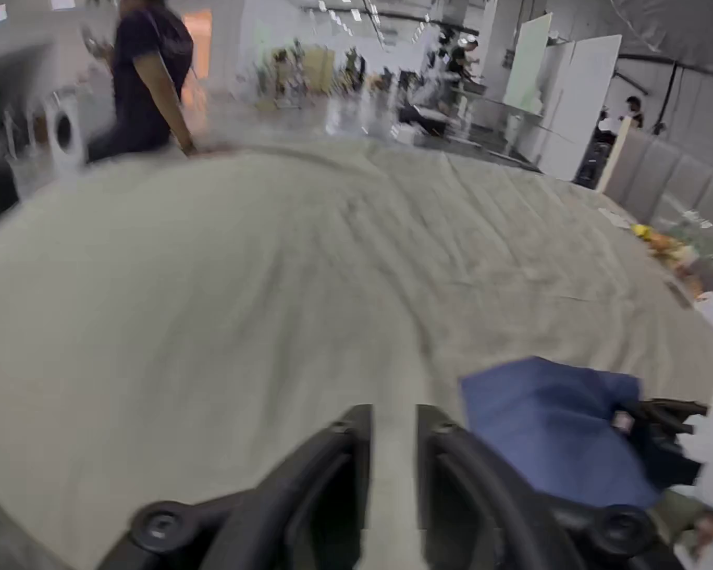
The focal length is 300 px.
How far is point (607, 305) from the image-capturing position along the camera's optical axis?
0.360 meters

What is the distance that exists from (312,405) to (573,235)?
2.133 ft

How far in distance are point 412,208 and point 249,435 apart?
44.1cm

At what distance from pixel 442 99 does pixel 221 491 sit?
14.939ft

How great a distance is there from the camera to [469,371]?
0.257m

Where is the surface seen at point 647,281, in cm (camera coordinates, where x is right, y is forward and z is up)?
(64.0, 44.1, 0.5)

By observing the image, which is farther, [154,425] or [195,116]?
[195,116]

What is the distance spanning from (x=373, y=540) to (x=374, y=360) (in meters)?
0.150

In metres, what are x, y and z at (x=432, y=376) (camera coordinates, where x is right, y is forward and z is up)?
(0.067, 0.250, -0.083)

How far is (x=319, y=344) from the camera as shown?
266 mm

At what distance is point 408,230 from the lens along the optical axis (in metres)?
0.448

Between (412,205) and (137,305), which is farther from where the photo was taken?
(412,205)

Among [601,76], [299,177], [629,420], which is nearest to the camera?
[629,420]

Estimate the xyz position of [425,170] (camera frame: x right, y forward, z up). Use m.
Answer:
(0.174, 0.718, 0.300)

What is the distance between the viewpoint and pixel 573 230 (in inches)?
22.20

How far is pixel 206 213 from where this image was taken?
17.06 inches

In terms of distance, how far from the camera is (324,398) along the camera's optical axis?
224 millimetres

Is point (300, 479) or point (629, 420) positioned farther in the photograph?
point (629, 420)

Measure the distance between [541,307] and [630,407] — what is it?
7.23 inches

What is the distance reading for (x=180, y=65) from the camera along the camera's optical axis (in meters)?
0.668

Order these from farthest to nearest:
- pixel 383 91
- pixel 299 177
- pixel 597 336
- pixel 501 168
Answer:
pixel 383 91
pixel 501 168
pixel 299 177
pixel 597 336

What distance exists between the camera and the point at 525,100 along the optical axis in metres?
2.857

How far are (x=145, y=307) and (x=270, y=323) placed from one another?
144mm
